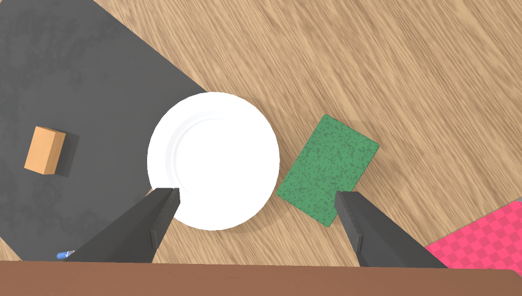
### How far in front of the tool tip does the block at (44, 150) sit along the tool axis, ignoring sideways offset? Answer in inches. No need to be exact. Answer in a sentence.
The remaining forward travel before the fingers are even with the block at (44, 150) is 11in.

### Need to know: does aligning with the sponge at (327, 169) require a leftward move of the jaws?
No.

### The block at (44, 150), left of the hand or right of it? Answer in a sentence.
To line up with the block at (44, 150), the gripper must shift left.

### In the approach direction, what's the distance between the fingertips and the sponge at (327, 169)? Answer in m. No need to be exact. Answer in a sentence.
Along the gripper's pointing direction, the sponge at (327, 169) lies ahead of the fingertips by 0.20m.

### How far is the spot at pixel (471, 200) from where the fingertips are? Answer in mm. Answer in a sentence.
The spot at pixel (471, 200) lies roughly 319mm from the fingertips.

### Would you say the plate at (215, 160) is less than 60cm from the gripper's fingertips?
Yes.

